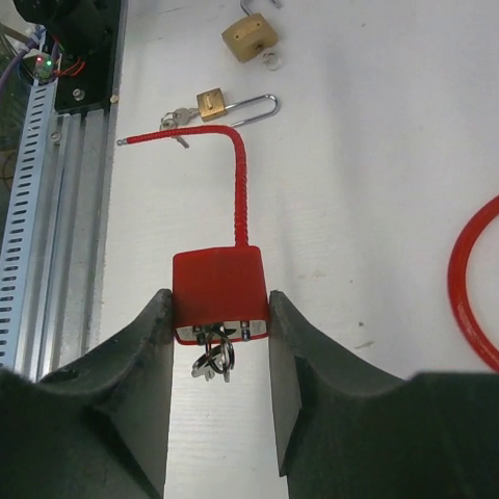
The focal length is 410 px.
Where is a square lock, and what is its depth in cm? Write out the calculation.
Location: (253, 35)
Endpoints: (230, 49), (269, 25)
Size in the image = √((269 - 230)² + (49 - 25)²) = 46 px
Actual size ≈ 4.7 cm
Distance from the camera = focal length · actual size / size in the image = 410 · 4.7 / 46 = 41.9 cm
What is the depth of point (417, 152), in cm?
35.3
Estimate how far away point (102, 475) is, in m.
0.064
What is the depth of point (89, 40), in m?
0.466
